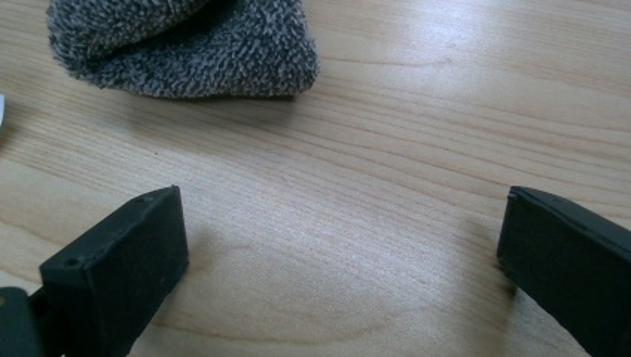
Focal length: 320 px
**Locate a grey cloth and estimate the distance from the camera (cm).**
[185, 45], 10.1 cm

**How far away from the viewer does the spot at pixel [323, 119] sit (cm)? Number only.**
11.9

